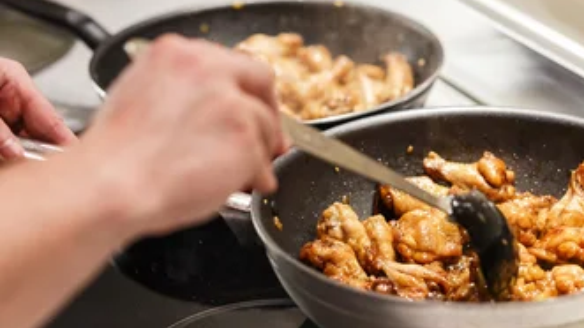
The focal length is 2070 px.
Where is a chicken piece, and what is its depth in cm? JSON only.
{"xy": [475, 175], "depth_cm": 145.0}
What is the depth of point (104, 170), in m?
1.117
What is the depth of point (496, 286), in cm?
133.8
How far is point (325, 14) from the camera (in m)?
1.809
